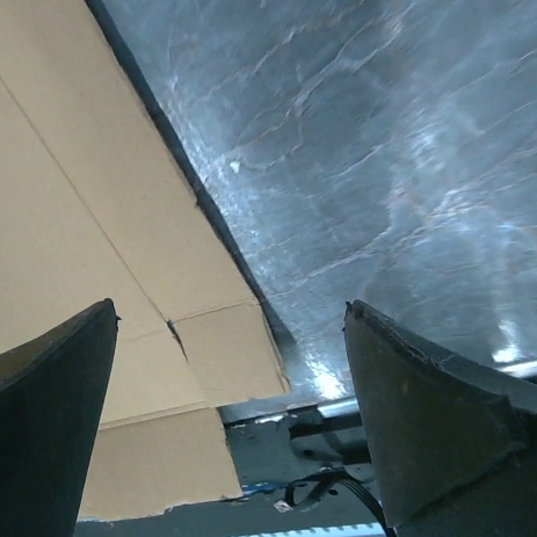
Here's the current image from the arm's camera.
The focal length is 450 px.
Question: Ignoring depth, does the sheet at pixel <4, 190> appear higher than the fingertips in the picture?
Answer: yes

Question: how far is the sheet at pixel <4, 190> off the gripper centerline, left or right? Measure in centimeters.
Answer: 12.0 to the left

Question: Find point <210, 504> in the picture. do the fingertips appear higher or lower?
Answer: higher

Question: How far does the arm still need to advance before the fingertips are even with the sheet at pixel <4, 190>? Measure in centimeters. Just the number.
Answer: 9.9

